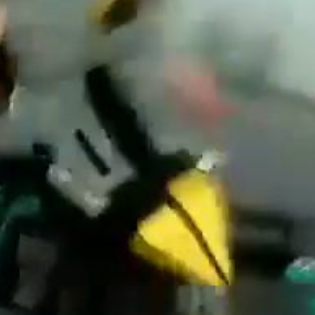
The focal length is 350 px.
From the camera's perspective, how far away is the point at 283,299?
0.18 m

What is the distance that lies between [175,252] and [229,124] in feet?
1.27

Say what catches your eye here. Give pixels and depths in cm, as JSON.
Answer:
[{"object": "toolbox", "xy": [312, 160], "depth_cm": 45.8}]

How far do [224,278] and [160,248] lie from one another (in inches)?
1.70

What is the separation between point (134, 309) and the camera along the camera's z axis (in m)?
0.16

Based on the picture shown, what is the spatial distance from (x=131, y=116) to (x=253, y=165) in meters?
0.26

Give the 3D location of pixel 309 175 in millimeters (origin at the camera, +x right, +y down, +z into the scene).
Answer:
(192, 21, 409)

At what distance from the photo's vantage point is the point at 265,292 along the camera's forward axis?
181 mm

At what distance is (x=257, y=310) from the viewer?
0.17 meters

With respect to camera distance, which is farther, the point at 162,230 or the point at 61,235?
the point at 61,235

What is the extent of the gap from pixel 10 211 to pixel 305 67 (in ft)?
2.35

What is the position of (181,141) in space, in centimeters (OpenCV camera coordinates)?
(1.3, -0.9, 18.9)

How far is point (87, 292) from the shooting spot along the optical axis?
0.17m

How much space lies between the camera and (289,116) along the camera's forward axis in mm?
651

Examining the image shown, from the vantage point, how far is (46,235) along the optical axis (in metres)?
0.20

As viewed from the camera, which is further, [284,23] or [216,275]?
[284,23]

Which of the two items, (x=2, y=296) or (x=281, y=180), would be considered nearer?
(x=2, y=296)

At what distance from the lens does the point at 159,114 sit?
189 mm
